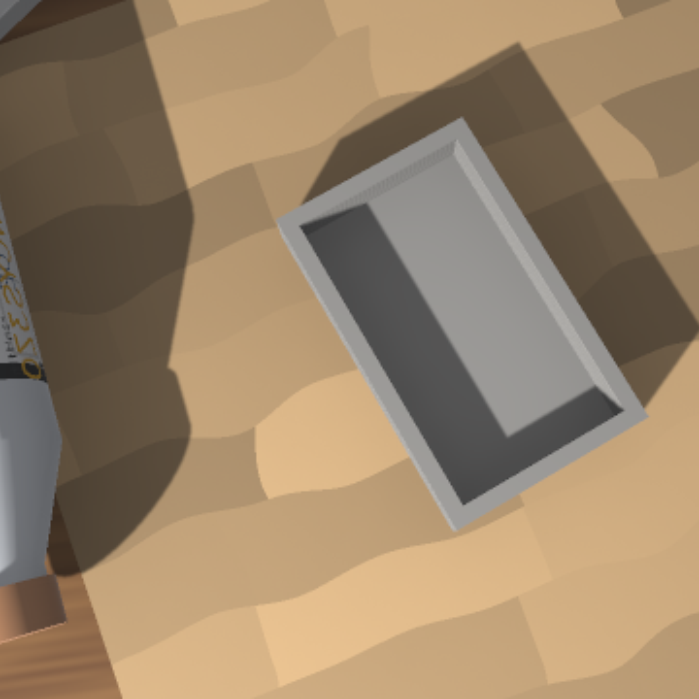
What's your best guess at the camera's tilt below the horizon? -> Approximately 80°
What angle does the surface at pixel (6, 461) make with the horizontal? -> Approximately 47°
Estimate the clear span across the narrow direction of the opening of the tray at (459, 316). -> Approximately 5.2 cm
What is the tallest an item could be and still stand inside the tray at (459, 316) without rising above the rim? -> Approximately 1.3 cm
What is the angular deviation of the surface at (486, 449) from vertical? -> Approximately 90°
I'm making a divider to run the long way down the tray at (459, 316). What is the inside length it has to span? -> Approximately 9.2 cm
